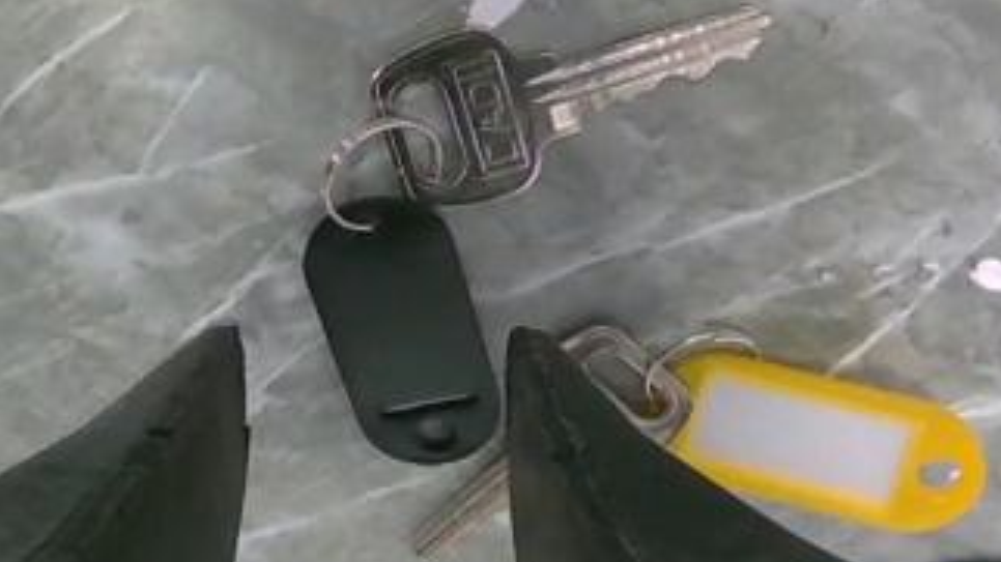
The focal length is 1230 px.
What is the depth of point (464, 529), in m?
0.201
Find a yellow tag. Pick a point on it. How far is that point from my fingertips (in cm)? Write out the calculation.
Where the fingertips would meet: pixel (370, 360), depth ≈ 14.9 cm
Yellow tag: pixel (812, 436), depth ≈ 18.4 cm
Forward = object depth − fingertip depth = 18.4 − 14.9 = 3.5 cm
Right of the fingertips ≈ 6.5 cm
Down from the fingertips ≈ 1.6 cm
Distance = √(forward² + right² + down²) = √(3.5² + 6.5² + 1.6²) = 7.6 cm
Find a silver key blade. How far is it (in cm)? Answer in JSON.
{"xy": [641, 54], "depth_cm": 16.4}
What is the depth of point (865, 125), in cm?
17.0
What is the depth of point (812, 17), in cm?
16.3
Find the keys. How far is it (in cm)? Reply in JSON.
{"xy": [470, 116], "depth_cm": 16.7}
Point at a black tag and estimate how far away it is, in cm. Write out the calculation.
Pixel: (399, 333)
Edge pixels: (333, 355), (474, 308)
Size in pixels = √((474 − 333)² + (355 − 308)²) = 149 px
Actual size ≈ 2.2 cm
Distance = focal length × actual size ÷ size in pixels = 1230 × 2.2 ÷ 149 = 18.2 cm
